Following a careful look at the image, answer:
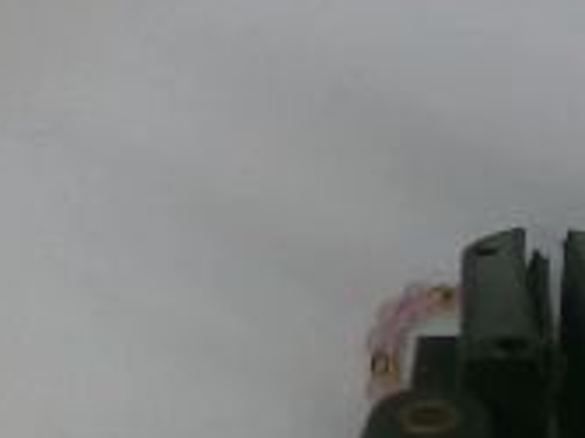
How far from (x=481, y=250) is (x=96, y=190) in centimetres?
6.9

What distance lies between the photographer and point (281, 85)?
0.462 ft

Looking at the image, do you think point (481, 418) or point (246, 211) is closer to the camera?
point (481, 418)

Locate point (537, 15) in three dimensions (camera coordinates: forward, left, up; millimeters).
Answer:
(138, -46, 38)

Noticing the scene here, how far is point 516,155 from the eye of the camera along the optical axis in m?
0.124

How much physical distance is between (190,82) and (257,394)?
0.060m

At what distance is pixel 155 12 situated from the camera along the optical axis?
0.155 meters

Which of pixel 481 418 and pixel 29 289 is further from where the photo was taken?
pixel 29 289

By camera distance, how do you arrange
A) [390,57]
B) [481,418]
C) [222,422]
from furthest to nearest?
[390,57] > [222,422] > [481,418]

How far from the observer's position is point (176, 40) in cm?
15.1

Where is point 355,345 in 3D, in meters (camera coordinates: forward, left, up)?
(0.114, -0.010, -0.019)

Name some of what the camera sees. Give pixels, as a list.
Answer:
- short pink bead chain (390, 317)

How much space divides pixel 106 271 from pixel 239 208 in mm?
23

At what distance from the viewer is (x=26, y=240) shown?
0.135 metres

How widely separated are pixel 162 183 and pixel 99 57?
3.2 cm

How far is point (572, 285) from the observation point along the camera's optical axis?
0.086 m

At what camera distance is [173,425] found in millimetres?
114

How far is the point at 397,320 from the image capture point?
0.115 meters
